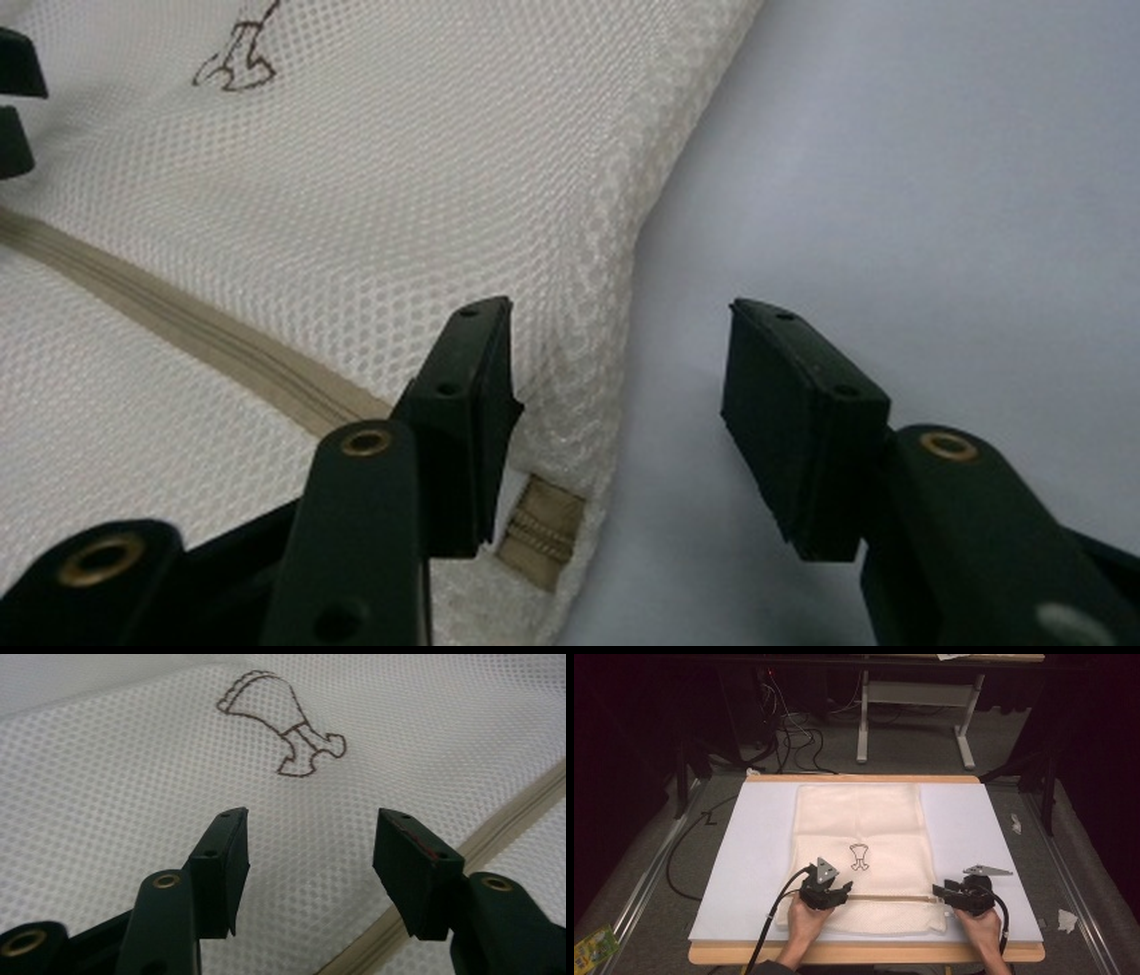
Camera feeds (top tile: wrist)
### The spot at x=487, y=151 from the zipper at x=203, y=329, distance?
98 millimetres

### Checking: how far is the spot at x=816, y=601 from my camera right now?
108 millimetres

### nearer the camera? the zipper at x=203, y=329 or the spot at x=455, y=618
the spot at x=455, y=618

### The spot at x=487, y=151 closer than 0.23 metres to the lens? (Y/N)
Y

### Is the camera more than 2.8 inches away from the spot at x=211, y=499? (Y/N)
Y

